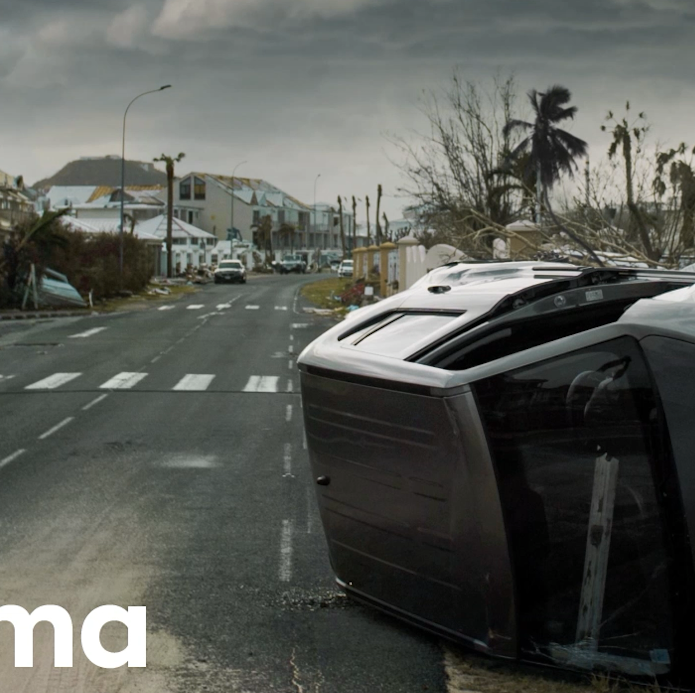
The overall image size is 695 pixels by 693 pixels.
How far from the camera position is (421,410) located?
20.2 feet

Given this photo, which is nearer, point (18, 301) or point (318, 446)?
point (318, 446)

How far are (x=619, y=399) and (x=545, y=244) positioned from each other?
14374 millimetres

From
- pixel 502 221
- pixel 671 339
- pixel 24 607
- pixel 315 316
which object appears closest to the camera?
pixel 671 339

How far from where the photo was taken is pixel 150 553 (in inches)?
378

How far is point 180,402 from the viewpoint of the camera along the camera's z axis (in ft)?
67.7

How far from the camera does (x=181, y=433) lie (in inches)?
662

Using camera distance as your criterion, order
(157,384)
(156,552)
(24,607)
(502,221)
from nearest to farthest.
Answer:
1. (24,607)
2. (156,552)
3. (157,384)
4. (502,221)

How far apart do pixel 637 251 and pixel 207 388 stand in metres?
8.78

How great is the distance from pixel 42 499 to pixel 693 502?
8064mm

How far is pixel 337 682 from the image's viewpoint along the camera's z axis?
21.0 ft

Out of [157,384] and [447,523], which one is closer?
[447,523]

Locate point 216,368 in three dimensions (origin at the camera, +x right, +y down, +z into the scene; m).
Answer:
(-2.74, 0.46, 26.70)

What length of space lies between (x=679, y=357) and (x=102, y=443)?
11.5 metres

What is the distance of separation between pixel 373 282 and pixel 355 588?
48542 millimetres

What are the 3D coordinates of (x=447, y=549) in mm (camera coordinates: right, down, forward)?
(492, 995, 6195)

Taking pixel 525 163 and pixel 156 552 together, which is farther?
pixel 525 163

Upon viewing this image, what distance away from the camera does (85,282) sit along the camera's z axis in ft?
186

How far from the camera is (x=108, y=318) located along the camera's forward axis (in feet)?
151

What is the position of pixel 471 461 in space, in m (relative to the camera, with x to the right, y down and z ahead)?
(0.58, 0.54, 5.92)

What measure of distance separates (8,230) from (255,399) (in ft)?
108

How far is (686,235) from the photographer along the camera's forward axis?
19202mm

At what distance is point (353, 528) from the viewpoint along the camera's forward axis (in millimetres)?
7104
